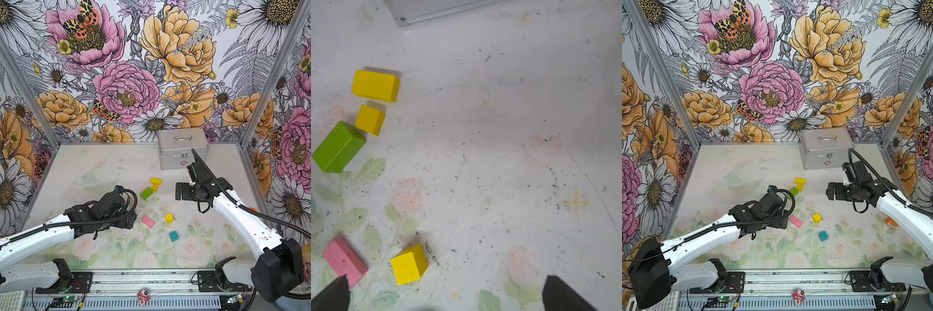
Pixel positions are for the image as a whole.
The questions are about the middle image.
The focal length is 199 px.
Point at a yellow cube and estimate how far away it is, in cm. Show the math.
Location: (369, 119)
Edge pixels: (357, 115), (382, 124)
Apparent size = √((382 - 357)² + (124 - 115)²) = 27 px
Physical size ≈ 3.4 cm
Depth = focal length × physical size / apparent size = 199 × 3.4 / 27 = 25.1 cm
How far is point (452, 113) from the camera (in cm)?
25.4
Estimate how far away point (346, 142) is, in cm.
25.2
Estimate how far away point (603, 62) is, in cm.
22.0
